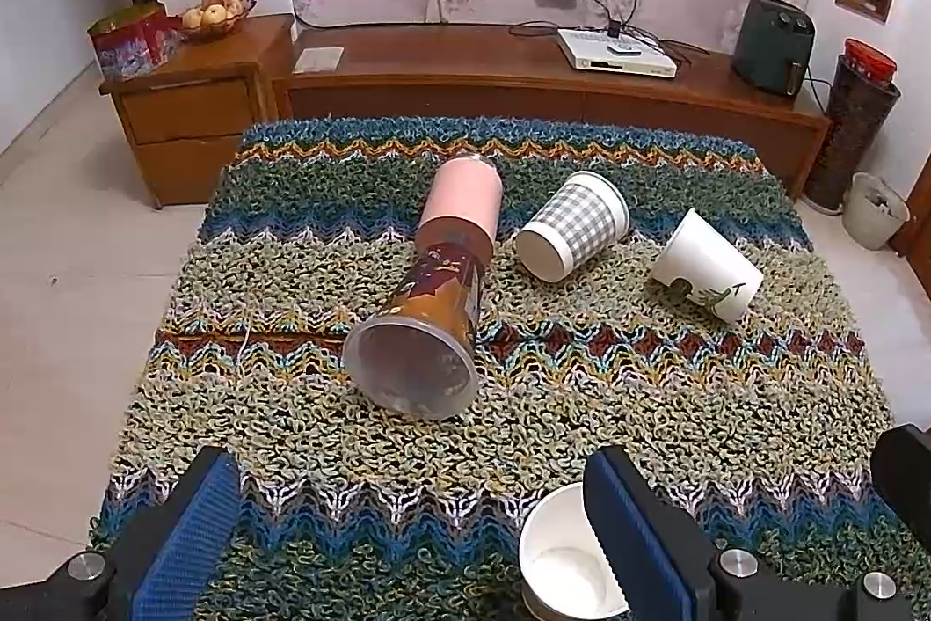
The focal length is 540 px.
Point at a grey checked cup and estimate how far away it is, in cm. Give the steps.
Position in the image: (572, 237)
Edges: (545, 203), (596, 254)
Apparent size = sqrt((596 - 545)**2 + (254 - 203)**2) = 72 px
True size ~ 6.0 cm
Distance from the camera = focal length * true size / apparent size = 540 * 6.0 / 72 = 45.0 cm
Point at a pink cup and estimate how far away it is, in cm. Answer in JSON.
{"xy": [464, 207], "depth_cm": 43.0}
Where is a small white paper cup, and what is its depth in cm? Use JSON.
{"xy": [568, 560], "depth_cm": 30.0}
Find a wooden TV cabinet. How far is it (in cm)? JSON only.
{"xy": [537, 76], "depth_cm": 134.1}
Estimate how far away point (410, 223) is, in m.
0.51
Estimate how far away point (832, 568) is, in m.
0.27
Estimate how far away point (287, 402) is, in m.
0.39
